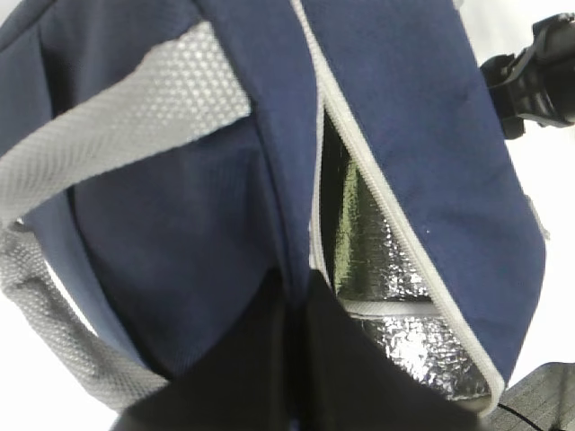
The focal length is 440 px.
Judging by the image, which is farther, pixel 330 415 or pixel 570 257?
pixel 570 257

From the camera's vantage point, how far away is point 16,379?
25.1 cm

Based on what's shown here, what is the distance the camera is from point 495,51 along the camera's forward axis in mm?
380

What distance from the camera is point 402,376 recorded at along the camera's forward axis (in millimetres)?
71

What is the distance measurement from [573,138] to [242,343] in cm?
43.1

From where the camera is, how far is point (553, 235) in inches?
15.58

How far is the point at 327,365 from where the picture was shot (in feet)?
0.240

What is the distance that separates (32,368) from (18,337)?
0.020m

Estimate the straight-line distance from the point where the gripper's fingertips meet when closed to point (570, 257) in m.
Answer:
0.376

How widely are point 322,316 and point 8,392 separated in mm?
242

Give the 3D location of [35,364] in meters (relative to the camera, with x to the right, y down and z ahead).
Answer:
(-0.144, 0.093, 0.254)

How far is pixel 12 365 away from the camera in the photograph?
25.0cm

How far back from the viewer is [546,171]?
1.297 ft

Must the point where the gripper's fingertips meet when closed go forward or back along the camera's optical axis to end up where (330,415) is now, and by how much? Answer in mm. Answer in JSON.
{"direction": "back", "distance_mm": 63}

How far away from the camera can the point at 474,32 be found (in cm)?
37.4

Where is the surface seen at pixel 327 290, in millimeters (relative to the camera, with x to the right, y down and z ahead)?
(9, 21, 103)

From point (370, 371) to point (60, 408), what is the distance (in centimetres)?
25.2

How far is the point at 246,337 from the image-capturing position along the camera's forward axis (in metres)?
0.082

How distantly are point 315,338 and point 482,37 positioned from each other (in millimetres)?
372

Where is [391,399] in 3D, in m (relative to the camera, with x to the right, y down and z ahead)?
(0.015, 0.028, 0.063)
